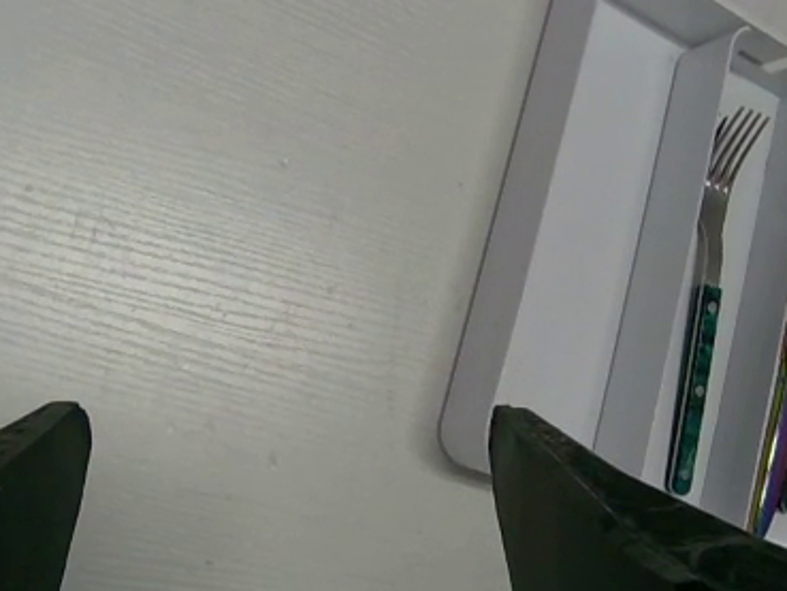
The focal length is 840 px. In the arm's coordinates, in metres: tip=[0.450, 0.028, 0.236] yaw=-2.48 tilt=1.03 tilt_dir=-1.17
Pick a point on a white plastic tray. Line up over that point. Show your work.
White plastic tray: pixel (574, 333)
Spot straight below the gripper: (97, 413)
Gap right in the image ≈ 0.241 m
Gap up in the image ≈ 0.041 m
Image right, in the arm's axes = (cos(yaw), sin(yaw)) = (cos(-2.48), sin(-2.48)) = (-0.789, -0.614)
Image up, in the arm's axes = (-sin(yaw), cos(yaw)) = (0.614, -0.789)
Move = gap right × image right + gap up × image up = 0.241 × (-0.789, -0.614) + 0.041 × (0.614, -0.789) = (-0.165, -0.180) m
Target = tip + move = (0.450, 0.028) + (-0.165, -0.180) = (0.285, -0.152) m
Length of the move = √((-0.165)² + (-0.180)²) = 0.244 m
Lined up before the move (within 0.02 m)? 0.244 ≥ 0.02, so no
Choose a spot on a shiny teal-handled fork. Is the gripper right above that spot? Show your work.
Shiny teal-handled fork: pixel (736, 135)
Spot straight below the gripper: (97, 413)
Gap right in the image ≈ 0.352 m
Gap up in the image ≈ 0.158 m
Image right, in the arm's axes = (cos(yaw), sin(yaw)) = (cos(-2.48), sin(-2.48)) = (-0.789, -0.614)
Image up, in the arm's axes = (-sin(yaw), cos(yaw)) = (0.614, -0.789)
Move = gap right × image right + gap up × image up = 0.352 × (-0.789, -0.614) + 0.158 × (0.614, -0.789) = (-0.181, -0.341) m
Target = tip + move = (0.450, 0.028) + (-0.181, -0.341) = (0.269, -0.313) m
Length of the move = √((-0.181)² + (-0.341)²) = 0.386 m
Lined up (within 0.02 m)? 0.386 ≥ 0.02, so no
